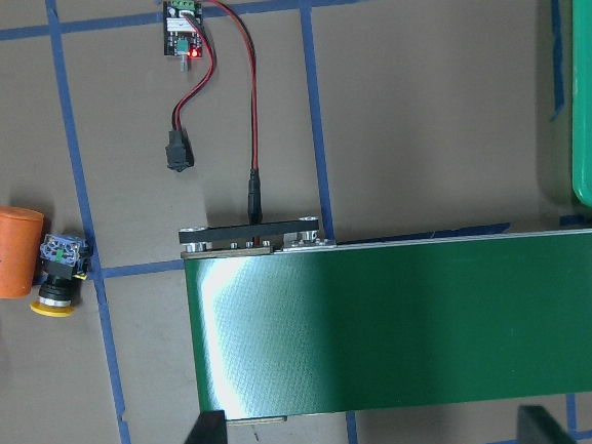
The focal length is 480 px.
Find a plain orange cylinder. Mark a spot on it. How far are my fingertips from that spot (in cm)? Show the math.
Where the fingertips would meet: at (368, 418), depth ≈ 16.0 cm
Plain orange cylinder: at (22, 225), depth ≈ 44.3 cm
Ahead = object depth - fingertip depth = 44.3 - 16.0 = 28.3 cm
Right of the fingertips ≈ -30.1 cm
Down from the fingertips ≈ -7.9 cm
Straight-line distance = √(ahead² + right² + down²) = √(28.3² + (-30.1)² + (-7.9)²) = 42.1 cm
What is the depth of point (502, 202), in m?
0.487
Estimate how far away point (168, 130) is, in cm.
46.9
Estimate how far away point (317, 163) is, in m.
0.477
